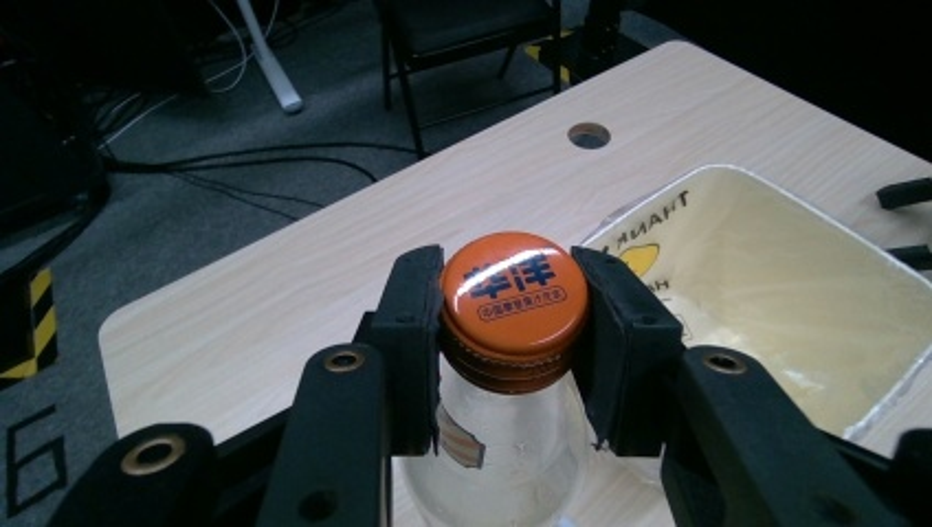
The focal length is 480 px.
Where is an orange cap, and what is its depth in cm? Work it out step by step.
Pixel: (513, 279)
Opposite edges: (513, 233), (513, 391)
Size in pixels = 391 - 233 = 158 px
True size ~ 3.3 cm
Distance = focal length * true size / size in pixels = 480 * 3.3 / 158 = 10.0 cm
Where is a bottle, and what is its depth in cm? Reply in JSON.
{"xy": [500, 475], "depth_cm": 10.5}
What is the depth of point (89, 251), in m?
1.35
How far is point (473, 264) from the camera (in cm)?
9.6
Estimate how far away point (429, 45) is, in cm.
111.5
